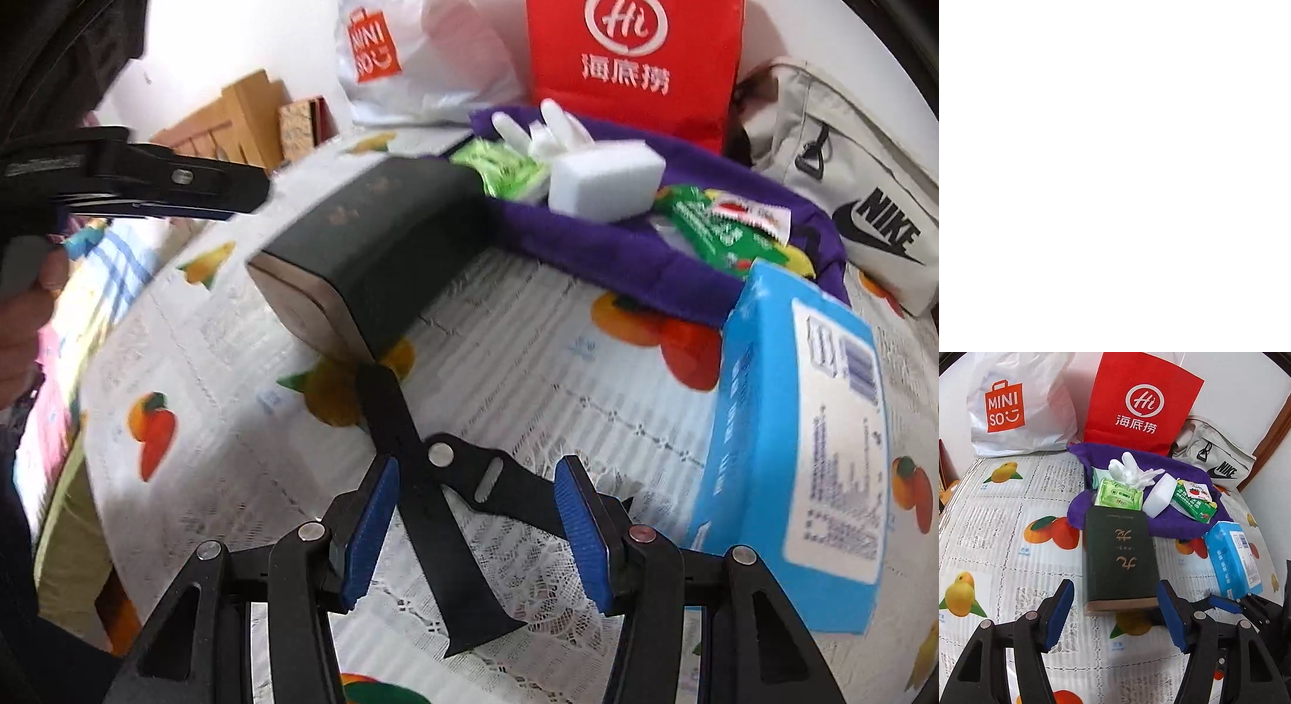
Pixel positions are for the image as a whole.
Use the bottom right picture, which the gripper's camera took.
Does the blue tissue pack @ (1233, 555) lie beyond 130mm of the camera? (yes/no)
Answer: Yes
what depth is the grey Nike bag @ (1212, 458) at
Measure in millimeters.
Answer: 395mm or so.
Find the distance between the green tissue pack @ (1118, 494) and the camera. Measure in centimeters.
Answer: The depth is 24.5cm.
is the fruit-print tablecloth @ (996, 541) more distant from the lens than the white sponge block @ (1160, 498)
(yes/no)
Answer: No
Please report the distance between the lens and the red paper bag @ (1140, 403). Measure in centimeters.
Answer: About 28.9cm.
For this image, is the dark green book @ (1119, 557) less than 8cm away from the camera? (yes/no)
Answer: No
